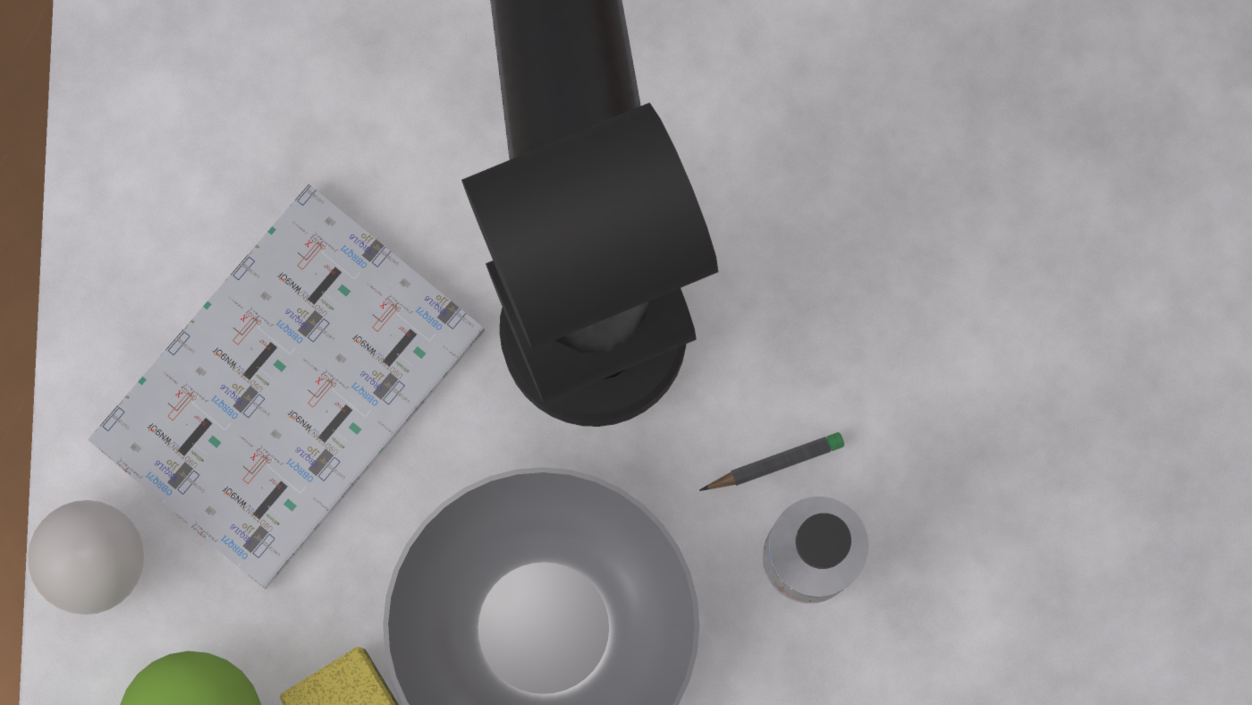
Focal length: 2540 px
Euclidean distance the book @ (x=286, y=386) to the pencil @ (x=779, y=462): 0.30 metres
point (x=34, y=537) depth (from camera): 1.47 metres
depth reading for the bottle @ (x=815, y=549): 1.39 metres
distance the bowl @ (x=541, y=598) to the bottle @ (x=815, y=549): 0.20 metres
